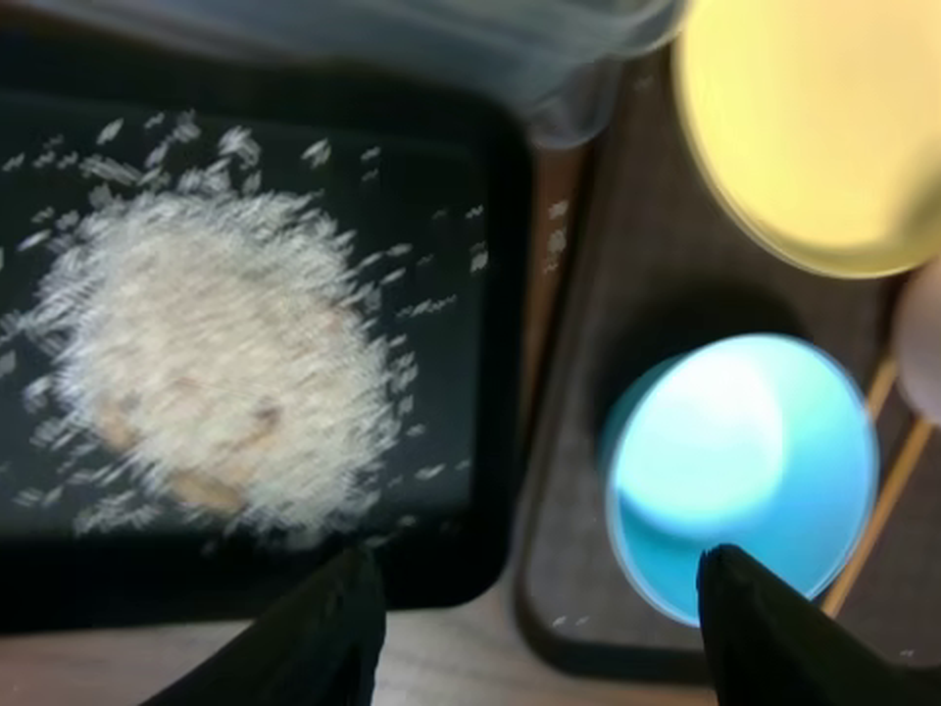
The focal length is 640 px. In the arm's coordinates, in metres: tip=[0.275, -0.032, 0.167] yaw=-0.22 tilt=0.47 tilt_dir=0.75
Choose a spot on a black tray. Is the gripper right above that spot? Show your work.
Black tray: at (10, 87)
Where the gripper would land: (416, 404)
Gap right in the picture ≈ -0.137 m
Gap up in the picture ≈ 0.114 m
Picture right, in the arm's axes = (cos(yaw), sin(yaw)) = (cos(-0.22), sin(-0.22)) = (0.976, -0.218)
Picture up, in the arm's axes = (-sin(yaw), cos(yaw)) = (0.218, 0.976)
Move = gap right · picture right + gap up · picture up = -0.137 · (0.976, -0.218) + 0.114 · (0.218, 0.976) = (-0.109, 0.141) m
Target = tip + move = (0.275, -0.032) + (-0.109, 0.141) = (0.166, 0.109) m
Distance to move = √((-0.109)² + 0.141²) = 0.178 m
Lined up (within 0.02 m)? 0.178 ≥ 0.02, so no
